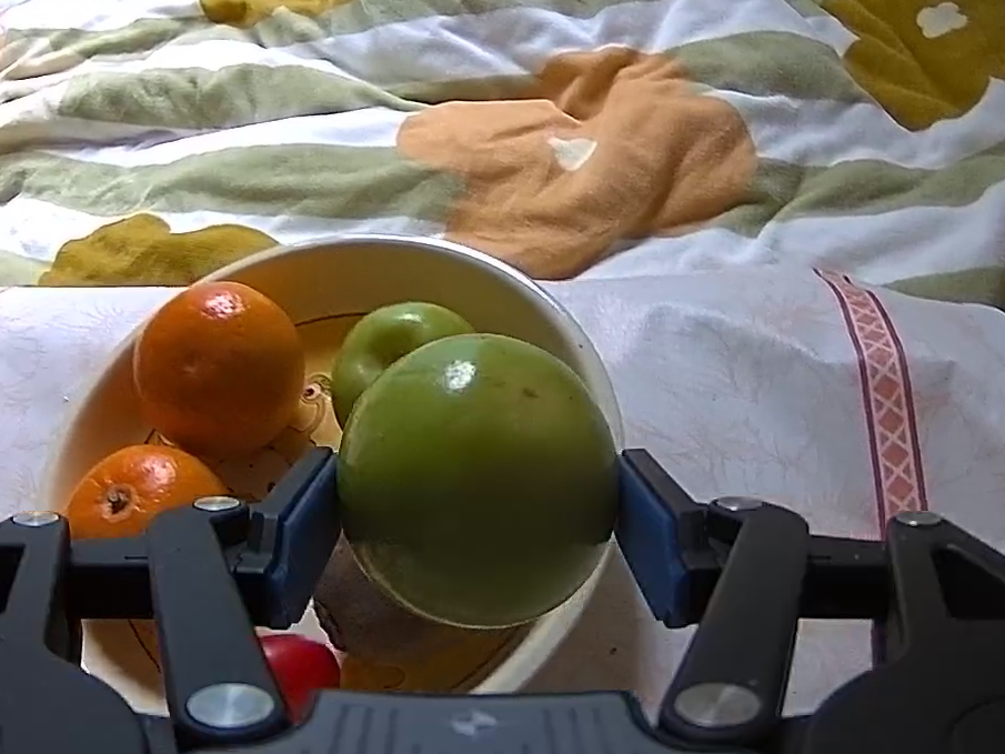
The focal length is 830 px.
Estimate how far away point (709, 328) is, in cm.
30.3
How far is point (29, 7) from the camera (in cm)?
106.0
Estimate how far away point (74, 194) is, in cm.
78.2
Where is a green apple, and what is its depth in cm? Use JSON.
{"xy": [473, 466], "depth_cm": 11.8}
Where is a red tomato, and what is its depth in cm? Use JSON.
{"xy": [307, 666], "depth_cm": 21.4}
